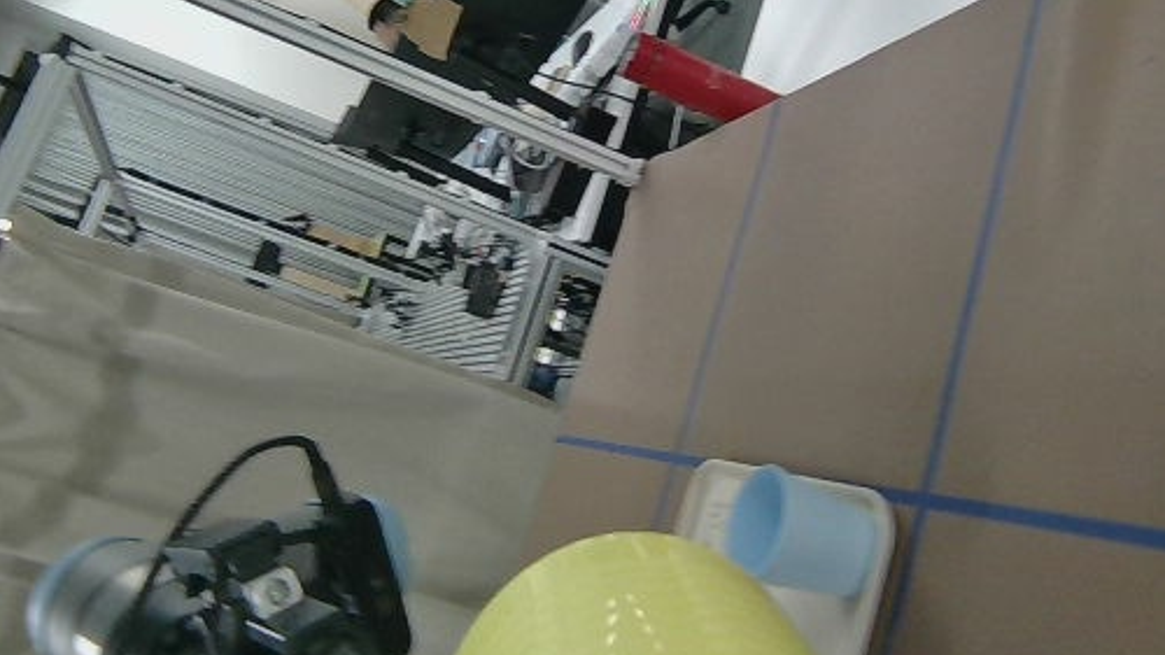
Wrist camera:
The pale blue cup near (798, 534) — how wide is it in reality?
6.7 centimetres.
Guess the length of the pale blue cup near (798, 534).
10.0 centimetres.
